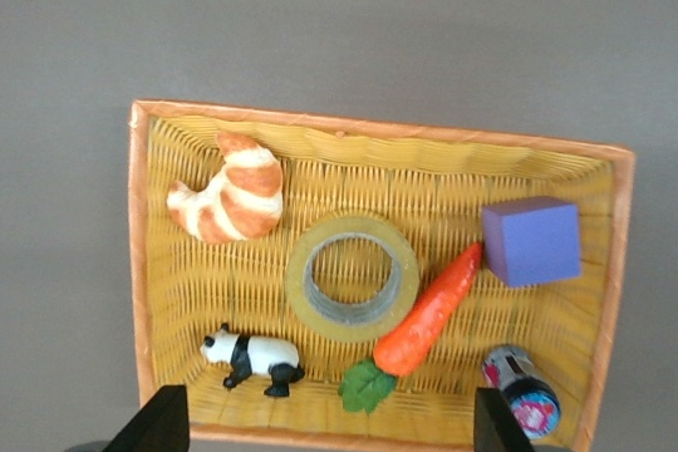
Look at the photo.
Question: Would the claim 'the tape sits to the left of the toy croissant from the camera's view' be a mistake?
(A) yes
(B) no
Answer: (A)

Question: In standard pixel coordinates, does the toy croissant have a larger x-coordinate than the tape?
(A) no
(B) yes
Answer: (A)

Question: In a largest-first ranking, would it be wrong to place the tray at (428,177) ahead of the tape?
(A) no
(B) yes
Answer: (A)

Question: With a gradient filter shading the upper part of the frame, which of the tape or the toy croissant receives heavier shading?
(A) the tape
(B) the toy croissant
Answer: (B)

